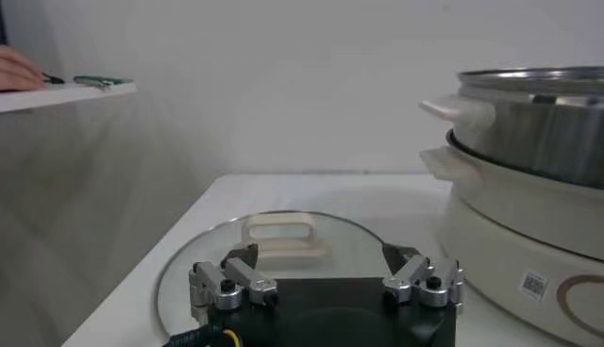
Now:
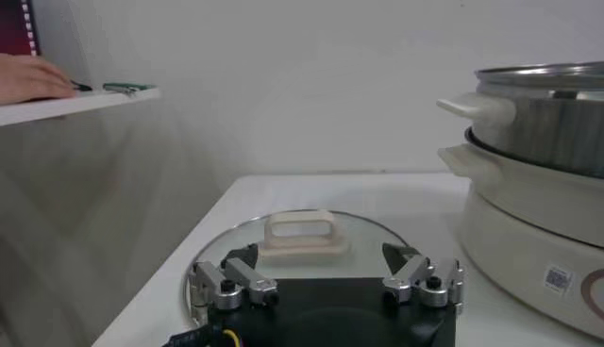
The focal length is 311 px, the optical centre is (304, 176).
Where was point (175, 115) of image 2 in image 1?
[154, 111]
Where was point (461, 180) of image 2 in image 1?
[443, 183]
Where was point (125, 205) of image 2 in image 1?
[101, 203]
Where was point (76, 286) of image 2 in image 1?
[49, 287]
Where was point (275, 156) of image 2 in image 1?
[257, 154]
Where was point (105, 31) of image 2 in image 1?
[79, 21]
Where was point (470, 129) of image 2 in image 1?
[451, 132]
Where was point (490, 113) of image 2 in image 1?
[471, 116]
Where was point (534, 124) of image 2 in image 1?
[514, 128]
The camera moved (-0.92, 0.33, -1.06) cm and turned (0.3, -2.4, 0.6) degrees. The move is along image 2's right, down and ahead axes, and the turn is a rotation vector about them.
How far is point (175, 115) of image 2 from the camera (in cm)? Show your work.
Match in image 1: (154, 111)
Lens distortion: small
Without the rotation = (154, 111) rotated by (-0.3, 2.4, -0.6) degrees = (169, 115)
Parallax in x = 169 - 175 = -6 px, too small to triangulate
Depth by eye: about 69.7 cm
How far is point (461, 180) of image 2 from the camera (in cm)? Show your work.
Match in image 1: (443, 183)
Lens distortion: small
Without the rotation = (443, 183) rotated by (-0.3, 2.4, -0.6) degrees = (459, 183)
Parallax in y = 183 - 180 = 3 px, too small to triangulate
Depth by eye: about 62.6 cm
